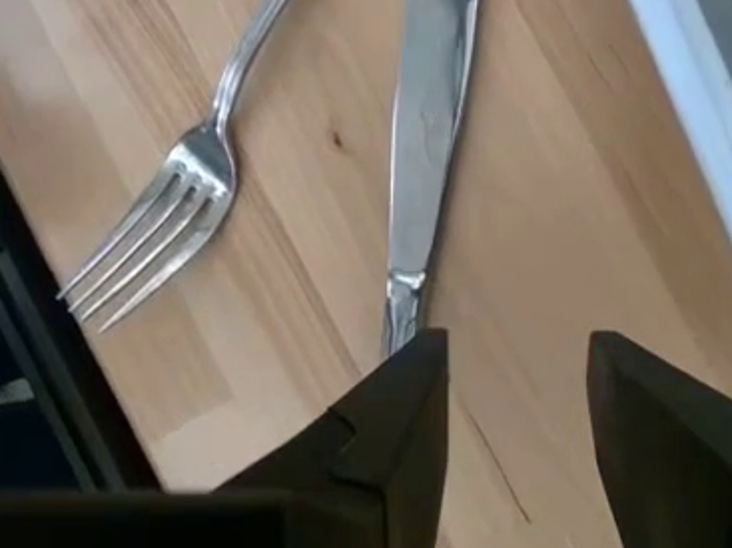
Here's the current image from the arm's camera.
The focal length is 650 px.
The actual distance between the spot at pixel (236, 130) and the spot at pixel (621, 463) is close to 15.9 cm.
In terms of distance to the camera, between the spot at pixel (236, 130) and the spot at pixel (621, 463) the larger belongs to the spot at pixel (236, 130).
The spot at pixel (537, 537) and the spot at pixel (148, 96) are 18.4 cm apart.
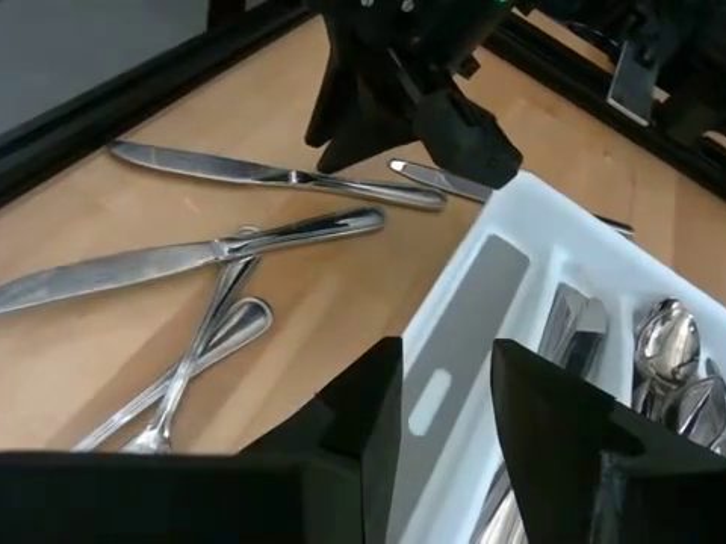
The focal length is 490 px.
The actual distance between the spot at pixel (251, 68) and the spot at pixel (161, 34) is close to 162.2 cm.
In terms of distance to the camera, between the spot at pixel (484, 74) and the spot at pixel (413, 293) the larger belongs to the spot at pixel (484, 74).
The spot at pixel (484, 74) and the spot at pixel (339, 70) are 26.4 cm apart.
